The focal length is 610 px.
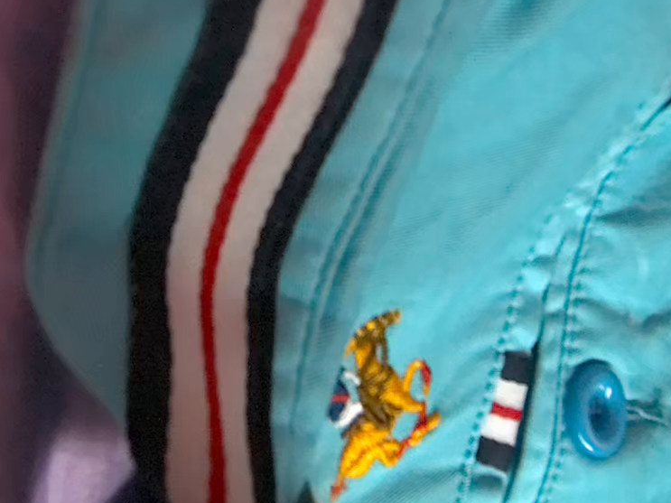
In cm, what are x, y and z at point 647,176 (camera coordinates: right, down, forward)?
(6.3, -1.6, 13.7)

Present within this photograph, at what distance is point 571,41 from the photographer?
0.088 meters

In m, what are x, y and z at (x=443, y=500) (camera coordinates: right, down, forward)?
(0.022, 0.050, 0.148)

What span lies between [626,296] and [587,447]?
1.37 inches

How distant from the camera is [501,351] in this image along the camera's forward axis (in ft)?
0.466

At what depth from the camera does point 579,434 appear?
6.24 inches

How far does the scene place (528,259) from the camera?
0.439 ft

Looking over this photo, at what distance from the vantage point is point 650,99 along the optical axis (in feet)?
0.394

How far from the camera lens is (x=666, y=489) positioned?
0.176 m

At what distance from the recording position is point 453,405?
141mm

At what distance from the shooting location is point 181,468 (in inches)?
2.99

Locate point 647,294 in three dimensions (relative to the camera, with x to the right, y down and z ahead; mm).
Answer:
(69, 8, 155)

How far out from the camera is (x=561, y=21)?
0.084 meters
